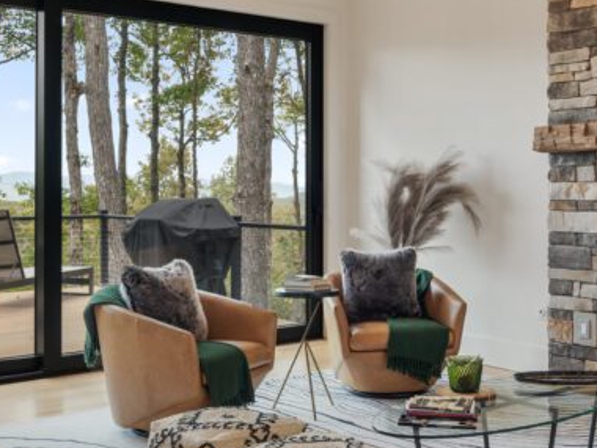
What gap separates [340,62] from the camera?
6559 mm

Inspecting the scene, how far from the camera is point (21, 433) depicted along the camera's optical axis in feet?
13.9

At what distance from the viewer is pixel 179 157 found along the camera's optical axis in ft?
19.1

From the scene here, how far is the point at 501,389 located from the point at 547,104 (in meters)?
2.41

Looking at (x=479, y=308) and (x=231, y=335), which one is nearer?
(x=231, y=335)

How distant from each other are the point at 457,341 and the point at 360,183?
6.47ft

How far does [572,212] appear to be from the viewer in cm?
529

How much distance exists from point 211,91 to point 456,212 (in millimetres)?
1840

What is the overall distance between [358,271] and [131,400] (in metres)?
1.55

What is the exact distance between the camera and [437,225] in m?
5.76

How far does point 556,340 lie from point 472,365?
2138mm

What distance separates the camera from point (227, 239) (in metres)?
6.09

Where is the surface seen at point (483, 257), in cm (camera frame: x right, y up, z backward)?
(120, -21, -580)

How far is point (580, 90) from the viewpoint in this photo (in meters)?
5.19

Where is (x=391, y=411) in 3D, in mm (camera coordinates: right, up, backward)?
(474, -938, -4551)

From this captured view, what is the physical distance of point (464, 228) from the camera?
588 cm

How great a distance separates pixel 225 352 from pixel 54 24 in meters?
2.36

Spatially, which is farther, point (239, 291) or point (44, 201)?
point (239, 291)

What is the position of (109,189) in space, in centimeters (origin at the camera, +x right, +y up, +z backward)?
(-117, 22, -554)

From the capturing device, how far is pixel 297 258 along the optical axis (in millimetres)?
6580
